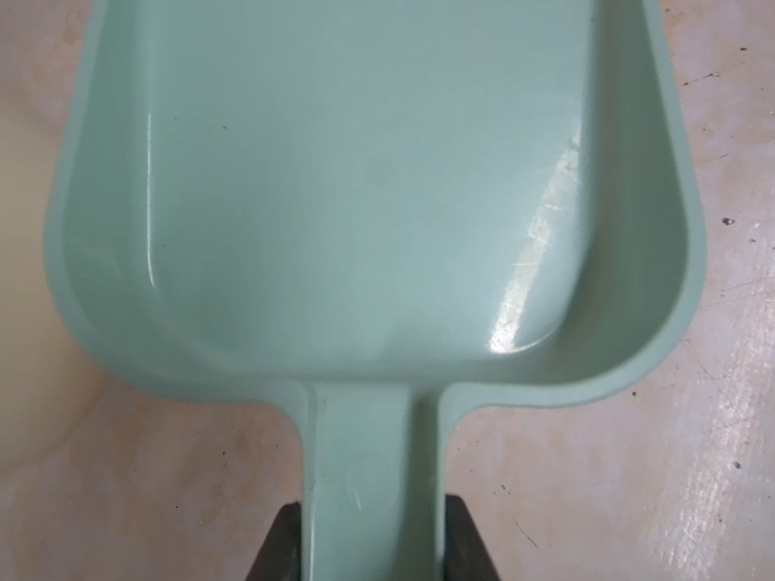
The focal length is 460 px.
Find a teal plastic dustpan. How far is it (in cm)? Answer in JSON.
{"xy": [377, 205], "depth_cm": 12.6}
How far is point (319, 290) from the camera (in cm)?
12.3
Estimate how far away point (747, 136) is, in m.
0.234
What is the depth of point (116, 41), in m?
0.121
